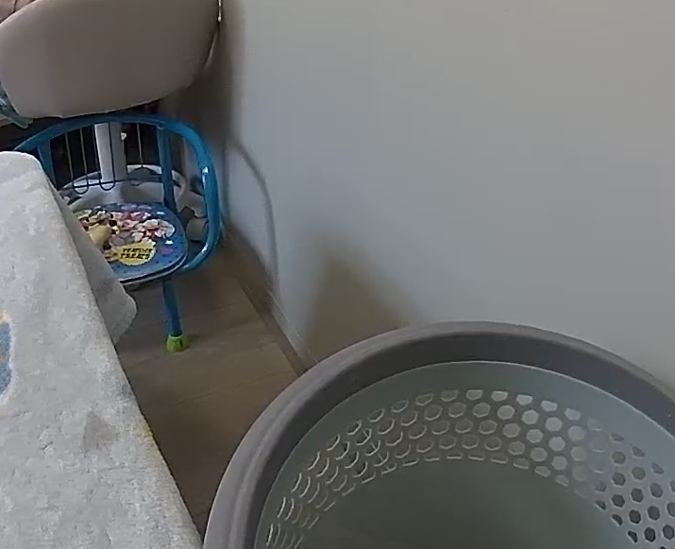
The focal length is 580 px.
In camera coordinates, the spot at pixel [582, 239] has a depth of 0.372 meters.
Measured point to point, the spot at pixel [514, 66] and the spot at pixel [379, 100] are 0.190 meters apart.
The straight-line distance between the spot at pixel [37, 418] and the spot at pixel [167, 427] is 0.607 meters.
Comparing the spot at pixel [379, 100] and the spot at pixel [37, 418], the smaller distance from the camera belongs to the spot at pixel [37, 418].
